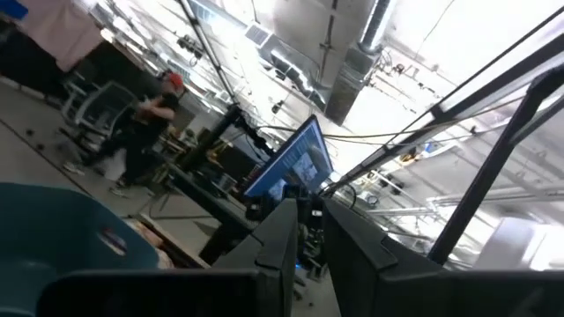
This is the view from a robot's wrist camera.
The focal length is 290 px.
- Along the viewing direction, how far away is point column 129, row 66? In feet, please. Roughly is fine. Number only.
= 16
- Is point column 471, row 108 out past 4ft from the camera? (yes/no)
= Yes
- Give me the range from the camera to point column 14, row 149. In feet, please. Roughly is fine. Number only.
= 9
- Estimate how far from the lens point column 102, row 151 is. In feet, please. Roughly is fine. Number only.
= 13
- How far into the scene is point column 185, row 37, counting from the camera? In feet, please. Roughly is fine. Number only.
= 16
- depth of point column 224, row 95
In feet, please. Roughly is fine. Number only.
= 17
